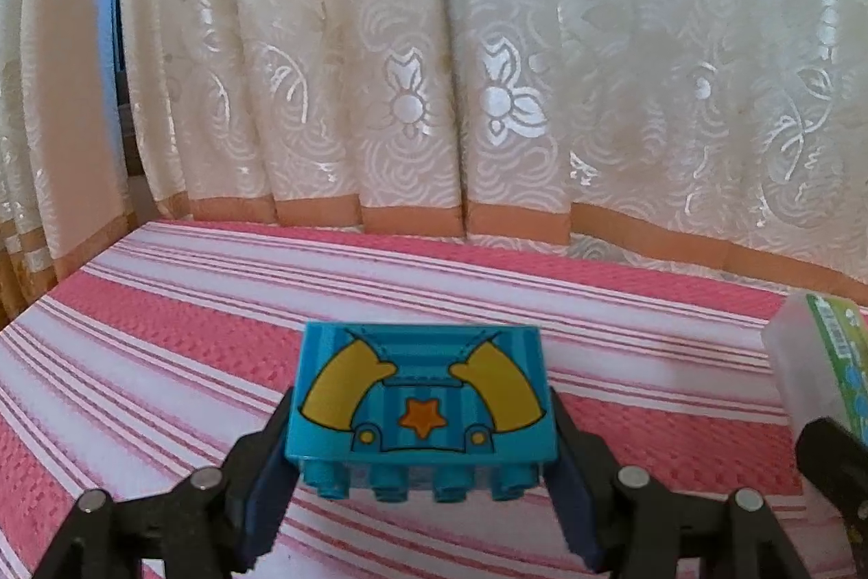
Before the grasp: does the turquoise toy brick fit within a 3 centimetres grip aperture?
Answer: no
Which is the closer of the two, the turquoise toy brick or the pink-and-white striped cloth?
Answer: the turquoise toy brick
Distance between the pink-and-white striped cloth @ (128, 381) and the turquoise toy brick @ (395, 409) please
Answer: 22.2 centimetres
